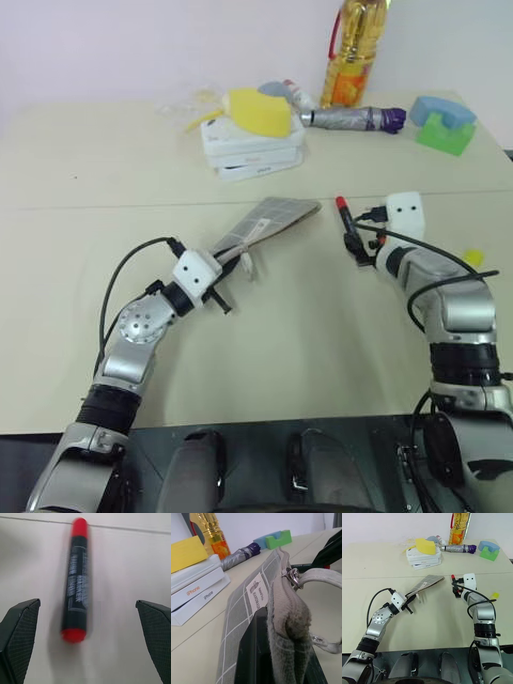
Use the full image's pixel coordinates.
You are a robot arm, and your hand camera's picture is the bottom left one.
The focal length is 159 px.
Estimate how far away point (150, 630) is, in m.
0.084
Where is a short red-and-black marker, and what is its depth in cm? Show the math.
Pixel: (77, 580)
Edge pixels: (67, 579), (89, 581)
Size in the image = sqrt((89 - 67)^2 + (581 - 579)^2) = 22 px
True size: about 1.9 cm
Distance = focal length * true size / size in the image = 159 * 1.9 / 22 = 13.7 cm
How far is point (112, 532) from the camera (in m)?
0.184
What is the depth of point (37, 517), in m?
0.196
